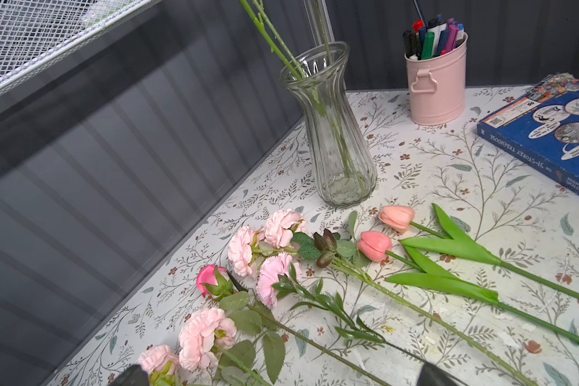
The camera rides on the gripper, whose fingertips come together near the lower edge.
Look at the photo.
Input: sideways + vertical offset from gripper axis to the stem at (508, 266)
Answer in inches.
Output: 10.0 inches to the right, 3.7 inches down
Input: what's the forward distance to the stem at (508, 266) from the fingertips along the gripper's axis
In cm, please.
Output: About 19.0 centimetres
